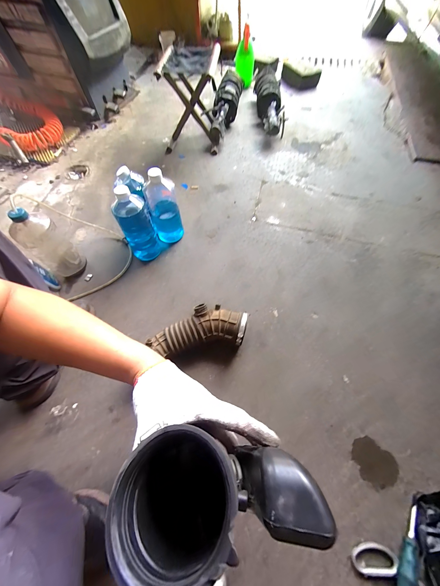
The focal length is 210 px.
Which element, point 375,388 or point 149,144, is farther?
point 149,144

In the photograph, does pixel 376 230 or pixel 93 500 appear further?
pixel 376 230

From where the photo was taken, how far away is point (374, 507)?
0.460 m

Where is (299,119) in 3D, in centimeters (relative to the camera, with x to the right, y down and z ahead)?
(47.9, -105.6, 125.4)

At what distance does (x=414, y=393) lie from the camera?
1.874 ft

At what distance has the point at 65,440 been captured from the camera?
522 millimetres

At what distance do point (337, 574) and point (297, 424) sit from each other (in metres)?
0.257

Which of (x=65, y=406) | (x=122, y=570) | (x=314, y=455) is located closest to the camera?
(x=122, y=570)

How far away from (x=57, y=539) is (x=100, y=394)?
292 mm

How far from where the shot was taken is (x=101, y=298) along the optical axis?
70.9 centimetres

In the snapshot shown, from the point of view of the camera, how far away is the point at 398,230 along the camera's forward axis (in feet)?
2.786

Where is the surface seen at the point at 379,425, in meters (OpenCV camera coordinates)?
(0.415, 0.345, 0.539)

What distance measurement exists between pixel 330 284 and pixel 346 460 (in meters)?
0.498

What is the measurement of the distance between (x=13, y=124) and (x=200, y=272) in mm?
1546

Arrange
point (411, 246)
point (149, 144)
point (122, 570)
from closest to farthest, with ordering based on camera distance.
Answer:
point (122, 570) → point (411, 246) → point (149, 144)

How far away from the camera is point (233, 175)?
1002 mm

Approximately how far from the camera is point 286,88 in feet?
4.800

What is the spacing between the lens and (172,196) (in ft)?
2.281

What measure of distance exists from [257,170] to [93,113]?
0.923 meters

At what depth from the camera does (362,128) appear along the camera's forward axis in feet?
4.088

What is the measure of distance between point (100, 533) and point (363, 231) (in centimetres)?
117.7

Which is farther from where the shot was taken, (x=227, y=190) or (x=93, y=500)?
(x=227, y=190)

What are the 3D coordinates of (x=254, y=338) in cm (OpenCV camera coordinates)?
(10.7, 14.0, 63.5)
